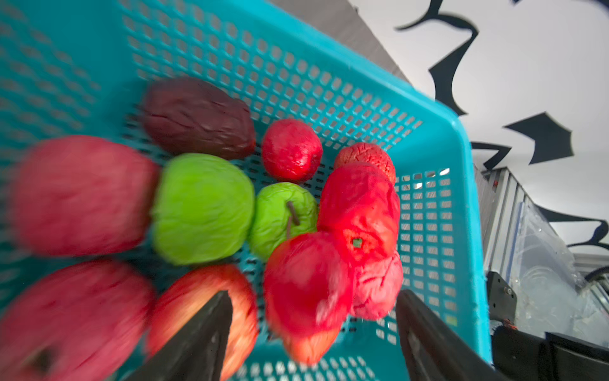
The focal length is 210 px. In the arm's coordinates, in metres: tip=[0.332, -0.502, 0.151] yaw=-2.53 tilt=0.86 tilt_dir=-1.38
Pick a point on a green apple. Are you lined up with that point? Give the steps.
Green apple: pixel (271, 218)
Going straight down, the gripper lands at: (292, 297)
Offset right in the picture ≈ -0.003 m
Offset up in the picture ≈ 0.043 m
Picture right, in the arm's axes = (cos(yaw), sin(yaw)) = (cos(-2.53), sin(-2.53)) = (-0.819, -0.574)
Picture up, in the arm's axes = (-sin(yaw), cos(yaw)) = (0.574, -0.819)
Move = offset right × picture right + offset up × picture up = -0.003 × (-0.819, -0.574) + 0.043 × (0.574, -0.819) = (0.027, -0.033) m
New position = tip + move = (0.332, -0.502) + (0.027, -0.033) = (0.359, -0.535) m
Distance to move = √(0.027² + (-0.033)²) = 0.043 m
Lined up (within 0.02 m)? 0.043 ≥ 0.02, so no
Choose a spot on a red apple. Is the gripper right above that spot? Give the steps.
Red apple: pixel (292, 150)
Going straight down, the gripper lands at: (292, 297)
Offset right in the picture ≈ 0.011 m
Offset up in the picture ≈ 0.096 m
Picture right, in the arm's axes = (cos(yaw), sin(yaw)) = (cos(-2.53), sin(-2.53)) = (-0.819, -0.574)
Picture up, in the arm's axes = (-sin(yaw), cos(yaw)) = (0.574, -0.819)
Move = offset right × picture right + offset up × picture up = 0.011 × (-0.819, -0.574) + 0.096 × (0.574, -0.819) = (0.046, -0.085) m
New position = tip + move = (0.332, -0.502) + (0.046, -0.085) = (0.378, -0.587) m
Distance to move = √(0.046² + (-0.085)²) = 0.097 m
Lined up (within 0.02 m)? 0.097 ≥ 0.02, so no
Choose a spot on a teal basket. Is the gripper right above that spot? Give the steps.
Teal basket: pixel (83, 53)
Going straight down, the gripper lands at: (292, 297)
Offset right in the picture ≈ -0.130 m
Offset up in the picture ≈ 0.137 m
Picture right, in the arm's axes = (cos(yaw), sin(yaw)) = (cos(-2.53), sin(-2.53)) = (-0.819, -0.574)
Picture up, in the arm's axes = (-sin(yaw), cos(yaw)) = (0.574, -0.819)
Move = offset right × picture right + offset up × picture up = -0.130 × (-0.819, -0.574) + 0.137 × (0.574, -0.819) = (0.185, -0.038) m
New position = tip + move = (0.332, -0.502) + (0.185, -0.038) = (0.517, -0.540) m
Distance to move = √(0.185² + (-0.038)²) = 0.189 m
Lined up (within 0.02 m)? 0.189 ≥ 0.02, so no
